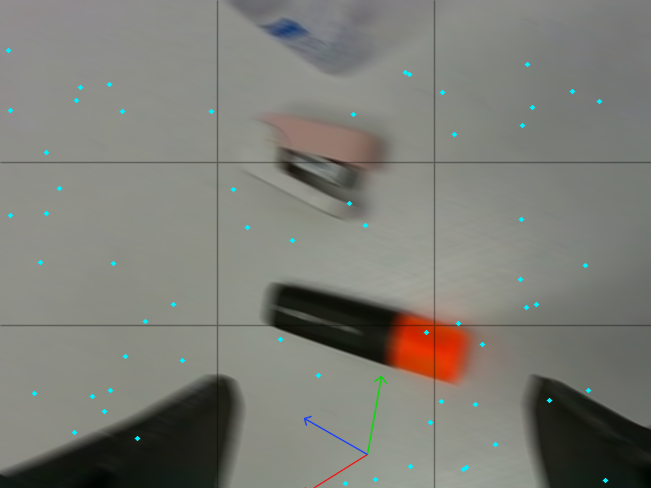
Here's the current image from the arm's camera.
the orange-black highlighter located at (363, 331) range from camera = 27.9 cm
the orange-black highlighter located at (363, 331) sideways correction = 0.9 cm left
